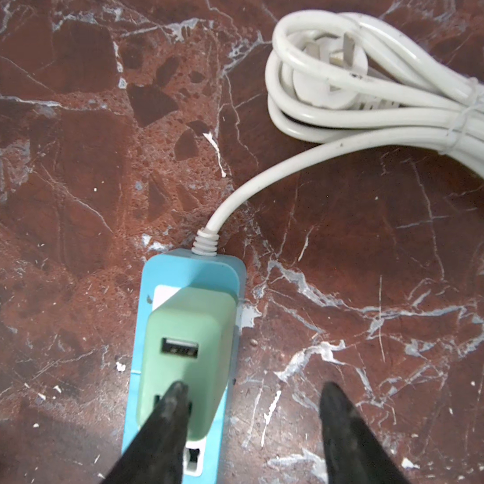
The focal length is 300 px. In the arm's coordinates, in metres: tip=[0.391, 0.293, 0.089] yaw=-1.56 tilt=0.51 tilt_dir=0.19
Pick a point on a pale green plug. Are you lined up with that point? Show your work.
Pale green plug: at (188, 348)
Going straight down, the gripper lands at: (261, 324)
Error right in the picture ≈ -0.020 m
Error up in the picture ≈ 0.012 m (as if seen from straight overhead; perspective puts the point's pixel below the landing spot)
Picture right, in the arm's axes = (cos(yaw), sin(yaw)) = (cos(-1.56), sin(-1.56)) = (0.011, -1.000)
Picture up, in the arm's axes = (-sin(yaw), cos(yaw)) = (1.000, 0.011)
Move = error right × picture right + error up × picture up = -0.020 × (0.011, -1.000) + 0.012 × (1.000, 0.011) = (0.012, 0.020) m
Goal = tip + move = (0.391, 0.293) + (0.012, 0.020) = (0.403, 0.313) m
Length of the move = √(0.012² + 0.020²) = 0.023 m
Lined up (within 0.02 m)? 0.023 ≥ 0.02, so no
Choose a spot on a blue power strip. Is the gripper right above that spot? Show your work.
Blue power strip: at (159, 272)
Going straight down, the gripper lands at: (261, 324)
Error right in the picture ≈ -0.048 m
Error up in the picture ≈ 0.032 m
Picture right, in the arm's axes = (cos(yaw), sin(yaw)) = (cos(-1.56), sin(-1.56)) = (0.011, -1.000)
Picture up, in the arm's axes = (-sin(yaw), cos(yaw)) = (1.000, 0.011)
Move = error right × picture right + error up × picture up = -0.048 × (0.011, -1.000) + 0.032 × (1.000, 0.011) = (0.031, 0.048) m
Goal = tip + move = (0.391, 0.293) + (0.031, 0.048) = (0.422, 0.341) m
Length of the move = √(0.031² + 0.048²) = 0.057 m
Lined up (within 0.02 m)? 0.057 ≥ 0.02, so no
